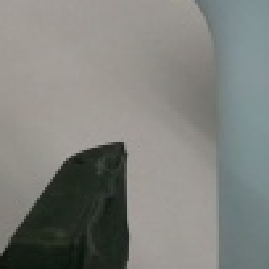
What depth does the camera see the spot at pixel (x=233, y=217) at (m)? about 0.124 meters
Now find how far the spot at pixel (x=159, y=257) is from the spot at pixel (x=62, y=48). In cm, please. about 16.2 centimeters
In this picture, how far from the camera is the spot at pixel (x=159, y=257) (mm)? about 229 millimeters
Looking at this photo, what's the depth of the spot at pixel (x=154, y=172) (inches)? about 10.4 inches
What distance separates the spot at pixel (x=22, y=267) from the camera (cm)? about 7.1 centimeters
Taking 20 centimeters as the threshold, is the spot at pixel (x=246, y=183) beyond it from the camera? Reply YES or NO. NO
